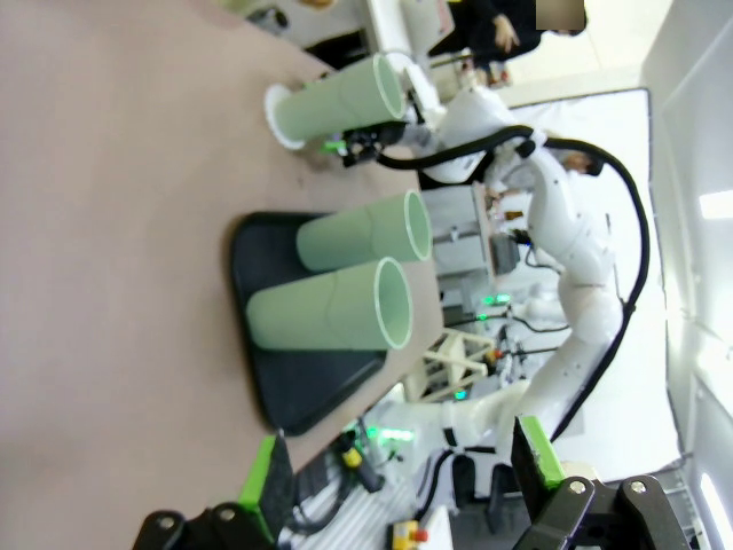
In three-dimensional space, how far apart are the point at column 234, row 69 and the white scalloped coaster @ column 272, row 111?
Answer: About 8.3 centimetres.
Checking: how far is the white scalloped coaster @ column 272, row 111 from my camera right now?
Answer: About 52.2 centimetres.
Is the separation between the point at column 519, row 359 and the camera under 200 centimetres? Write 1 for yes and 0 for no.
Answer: 0
